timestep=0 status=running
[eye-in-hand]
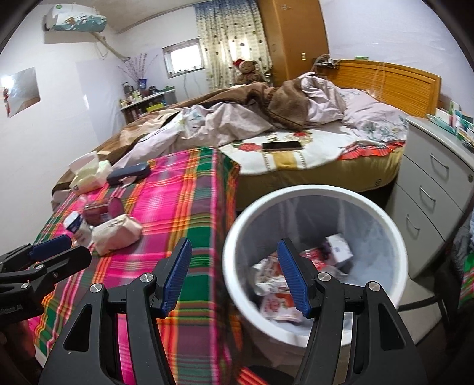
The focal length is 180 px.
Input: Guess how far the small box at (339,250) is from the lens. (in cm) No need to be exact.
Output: approx. 25 centimeters
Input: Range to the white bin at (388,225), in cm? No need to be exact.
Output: approx. 18 centimeters
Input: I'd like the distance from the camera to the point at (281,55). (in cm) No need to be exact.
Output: approx. 149 centimeters
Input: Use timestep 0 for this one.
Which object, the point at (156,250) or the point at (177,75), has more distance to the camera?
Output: the point at (177,75)
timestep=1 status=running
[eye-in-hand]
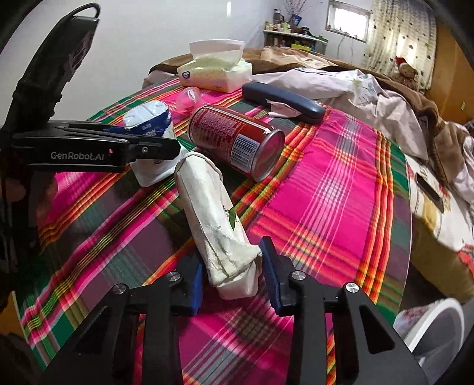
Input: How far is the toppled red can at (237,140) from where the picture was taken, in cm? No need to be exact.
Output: approx. 14 centimeters
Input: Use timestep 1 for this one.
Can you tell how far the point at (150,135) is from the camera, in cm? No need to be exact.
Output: approx. 13 centimeters
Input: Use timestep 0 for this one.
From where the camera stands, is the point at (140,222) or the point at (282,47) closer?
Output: the point at (140,222)
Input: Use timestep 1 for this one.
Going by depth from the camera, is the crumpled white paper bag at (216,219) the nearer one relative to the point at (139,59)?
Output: yes
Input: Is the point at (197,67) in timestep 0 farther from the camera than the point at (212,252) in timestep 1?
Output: yes
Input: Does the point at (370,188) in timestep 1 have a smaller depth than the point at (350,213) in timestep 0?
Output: yes
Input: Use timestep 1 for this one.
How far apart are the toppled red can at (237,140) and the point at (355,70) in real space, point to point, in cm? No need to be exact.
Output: approx. 63 centimeters
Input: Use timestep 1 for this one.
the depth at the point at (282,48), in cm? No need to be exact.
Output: approx. 96 centimeters
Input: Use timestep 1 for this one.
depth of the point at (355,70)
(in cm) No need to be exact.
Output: approx. 40 centimeters
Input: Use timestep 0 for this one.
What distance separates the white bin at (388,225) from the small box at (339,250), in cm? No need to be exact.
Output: approx. 10 centimeters
